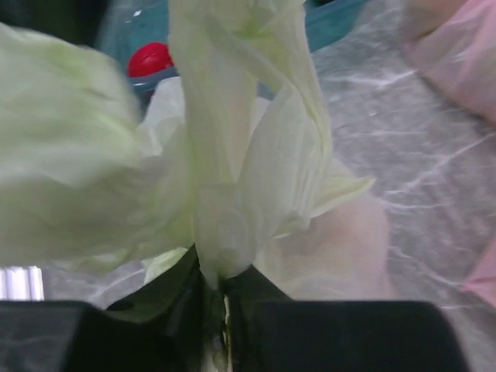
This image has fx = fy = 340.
**Question:** Please say whether the bag located at (449, 34) appears left or right of the red fruit located at (151, 59) in the photo.
**Answer:** right

**Question:** Would a 100 mm advance along the gripper axis leave the fingertips short of the level of the bag located at (449, 34)?
**Answer:** yep

